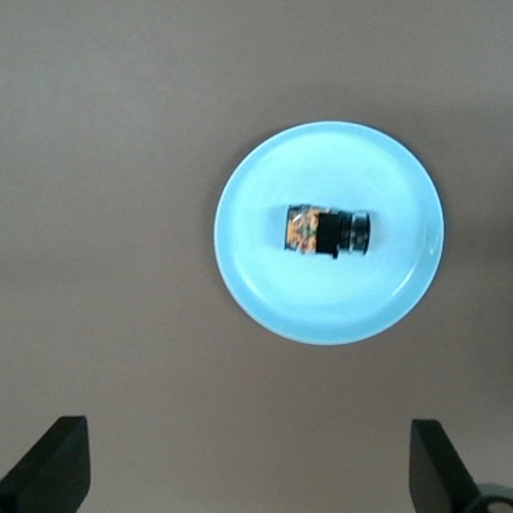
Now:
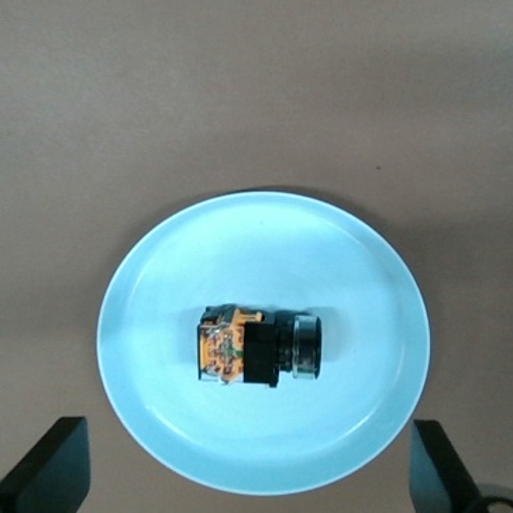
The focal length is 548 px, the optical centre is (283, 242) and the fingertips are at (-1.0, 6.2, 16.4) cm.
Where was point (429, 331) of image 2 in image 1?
[443, 228]
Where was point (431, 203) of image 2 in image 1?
[448, 140]
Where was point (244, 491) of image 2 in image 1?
[310, 341]
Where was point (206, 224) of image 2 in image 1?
[293, 146]
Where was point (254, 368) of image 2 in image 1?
[323, 243]
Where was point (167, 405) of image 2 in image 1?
[257, 274]
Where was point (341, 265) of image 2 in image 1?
[384, 179]
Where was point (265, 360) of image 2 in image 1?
[331, 237]
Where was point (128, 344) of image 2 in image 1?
[235, 229]
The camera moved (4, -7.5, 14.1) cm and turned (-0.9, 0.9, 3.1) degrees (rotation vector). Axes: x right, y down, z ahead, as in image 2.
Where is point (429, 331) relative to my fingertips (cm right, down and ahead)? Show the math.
In image 1: (443, 228)
Lens distortion: small
With the camera's turn undone = (443, 228) rotated by (0.9, -0.9, -3.1) degrees = (433, 211)
Parallax in y = 211 - 331 = -120 px
Pixels from centre = 211 - 242 = -31 px
Depth = (focal length * move down - pixels from centre * move ahead) / parallax = (548 * (-7.5) - (-31) * 14.1) / (-120) = (-4110 - (-437.1)) / (-120) = -3672.9 / (-120) = 30.6 cm
Right of the camera = (x - centre x) * depth / focal length = (429 - 283) * 30.6 / 548 = 8.2 cm
Down from the camera = (y - centre y) * depth / focal length = (331 - 242) * 30.6 / 548 = 5.0 cm
From the fingertips = (right, down, depth) - fingertips = (8.2, 5.0, 30.6) - (-1.0, 6.2, 16.4) = (9.2, -1.2, 14.2) cm
Between the fingers? no
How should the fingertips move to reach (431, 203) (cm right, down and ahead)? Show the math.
In image 1: (448, 140)
Lens distortion: small
With the camera's turn undone = (448, 140) rotated by (0.9, -0.9, -3.1) degrees = (433, 123)
Parallax in y = 123 - 203 = -80 px
Pixels from centre = 123 - 242 = -119 px
Depth = (focal length * move down - pixels from centre * move ahead) / parallax = (548 * (-7.5) - (-119) * 14.1) / (-80) = (-4110 - (-1677.9)) / (-80) = -2432.1 / (-80) = 30.4 cm
Right of the camera = (x - centre x) * depth / focal length = (431 - 283) * 30.4 / 548 = 8.2 cm
Down from the camera = (y - centre y) * depth / focal length = (203 - 242) * 30.4 / 548 = -2.2 cm
From the fingertips = (right, down, depth) - fingertips = (8.2, -2.2, 30.4) - (-1.0, 6.2, 16.4) = (9.2, -8.4, 14.0) cm
Between the fingers? no
